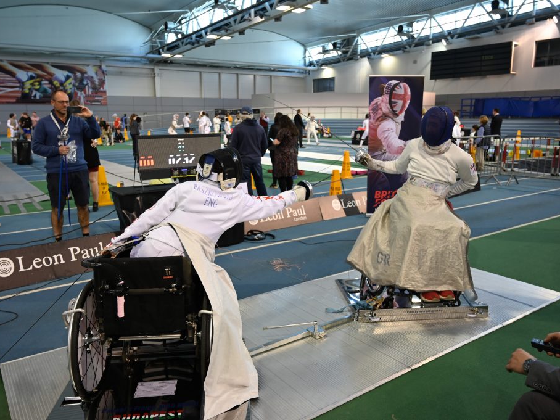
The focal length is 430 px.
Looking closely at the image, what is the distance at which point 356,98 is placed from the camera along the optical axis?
101 feet

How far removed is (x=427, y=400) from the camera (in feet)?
8.33

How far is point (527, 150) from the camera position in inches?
648

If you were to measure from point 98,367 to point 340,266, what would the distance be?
282cm

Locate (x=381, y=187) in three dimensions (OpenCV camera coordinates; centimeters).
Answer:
(154, -35, 656)

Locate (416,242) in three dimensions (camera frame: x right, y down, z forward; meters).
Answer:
(1.03, 0.25, 3.26)

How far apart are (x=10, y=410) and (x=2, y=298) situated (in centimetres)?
196

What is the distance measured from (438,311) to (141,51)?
30305 mm

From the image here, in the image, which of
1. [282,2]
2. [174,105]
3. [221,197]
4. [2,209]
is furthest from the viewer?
[174,105]

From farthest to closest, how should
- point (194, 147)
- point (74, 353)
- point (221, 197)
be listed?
1. point (194, 147)
2. point (221, 197)
3. point (74, 353)

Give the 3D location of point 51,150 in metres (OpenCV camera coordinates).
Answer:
(-2.52, -0.65, 4.83)

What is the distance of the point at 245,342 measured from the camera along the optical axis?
320 cm

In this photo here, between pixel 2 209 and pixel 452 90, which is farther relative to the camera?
pixel 452 90

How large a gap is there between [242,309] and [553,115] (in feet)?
78.6

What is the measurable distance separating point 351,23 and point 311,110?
20.9 feet

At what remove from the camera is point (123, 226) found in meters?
5.24

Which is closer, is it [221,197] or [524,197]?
[221,197]

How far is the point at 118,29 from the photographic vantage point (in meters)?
28.0

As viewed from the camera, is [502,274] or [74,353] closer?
[74,353]

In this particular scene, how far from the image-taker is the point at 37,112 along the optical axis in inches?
1073

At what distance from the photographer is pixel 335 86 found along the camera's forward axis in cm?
3543

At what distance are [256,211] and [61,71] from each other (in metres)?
29.2

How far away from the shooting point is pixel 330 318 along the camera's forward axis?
3.60 meters
